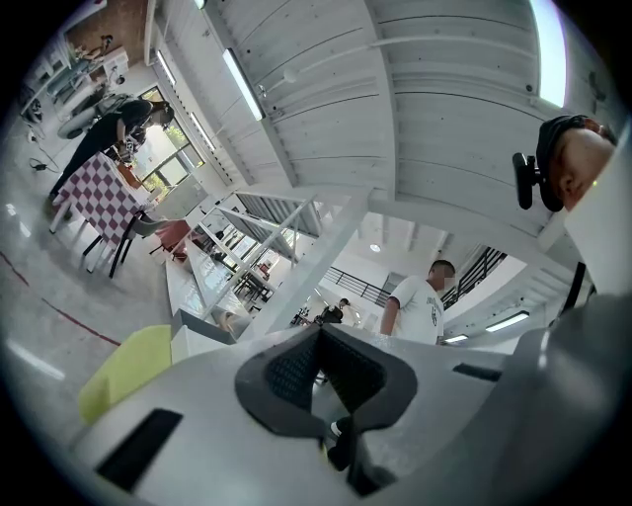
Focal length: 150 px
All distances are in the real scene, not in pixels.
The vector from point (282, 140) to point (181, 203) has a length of three hundred sixty-four centimetres.
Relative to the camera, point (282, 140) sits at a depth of two hundred twenty-eight centimetres.
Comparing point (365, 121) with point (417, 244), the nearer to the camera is point (365, 121).
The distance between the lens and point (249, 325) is one hundred twenty-eight centimetres.
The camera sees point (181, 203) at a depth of three hundred forty centimetres.
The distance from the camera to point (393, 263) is seven hundred eighty-three centimetres.
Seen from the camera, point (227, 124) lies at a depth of two hundred fifty centimetres.
